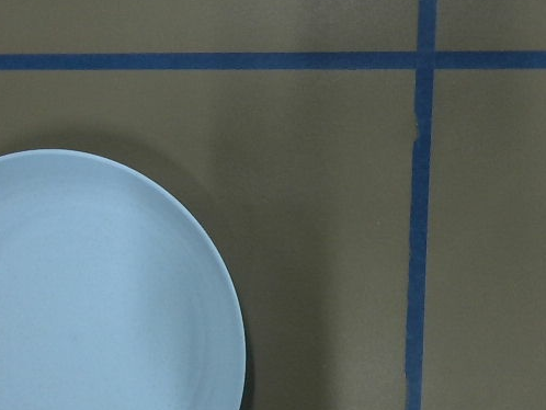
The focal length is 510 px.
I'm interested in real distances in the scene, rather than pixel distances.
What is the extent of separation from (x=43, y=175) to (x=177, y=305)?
10.9cm

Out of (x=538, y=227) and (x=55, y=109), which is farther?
(x=55, y=109)

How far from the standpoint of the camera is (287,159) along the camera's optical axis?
0.30 meters

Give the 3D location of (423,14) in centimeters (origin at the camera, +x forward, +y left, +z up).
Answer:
(28.4, -8.5, 10.8)

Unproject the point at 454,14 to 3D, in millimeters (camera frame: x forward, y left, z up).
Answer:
(282, -102, 107)

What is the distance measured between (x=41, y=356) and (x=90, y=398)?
4.0 cm

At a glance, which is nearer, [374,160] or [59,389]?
[374,160]

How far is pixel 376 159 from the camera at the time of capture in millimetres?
290

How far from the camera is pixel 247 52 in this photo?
0.30 m

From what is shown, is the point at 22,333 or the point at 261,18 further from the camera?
the point at 22,333

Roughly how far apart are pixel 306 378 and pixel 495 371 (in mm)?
107

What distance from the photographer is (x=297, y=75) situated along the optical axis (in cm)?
29.5

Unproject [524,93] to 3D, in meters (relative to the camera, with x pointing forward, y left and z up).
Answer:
(0.278, -0.140, 0.062)

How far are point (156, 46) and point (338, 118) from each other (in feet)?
0.39

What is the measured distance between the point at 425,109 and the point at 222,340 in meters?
0.18

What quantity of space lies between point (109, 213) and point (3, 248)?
0.07 m

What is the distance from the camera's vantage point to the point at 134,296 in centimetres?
30.7

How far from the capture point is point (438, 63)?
11.17 inches

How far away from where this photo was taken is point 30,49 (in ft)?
1.04

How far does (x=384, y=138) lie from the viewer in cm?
28.9

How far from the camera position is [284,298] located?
0.30 meters
